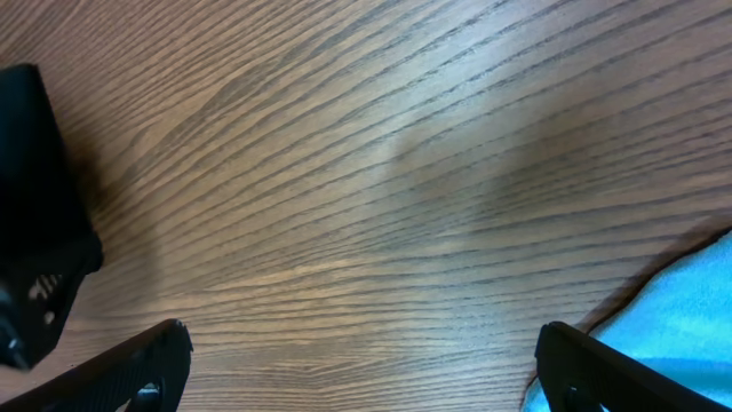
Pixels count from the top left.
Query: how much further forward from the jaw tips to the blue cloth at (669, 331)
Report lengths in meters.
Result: Around 0.059 m forward.
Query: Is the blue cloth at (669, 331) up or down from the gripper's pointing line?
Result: Move down.
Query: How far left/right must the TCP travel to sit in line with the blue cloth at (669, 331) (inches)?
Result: 5.6 in to the right, more or less.
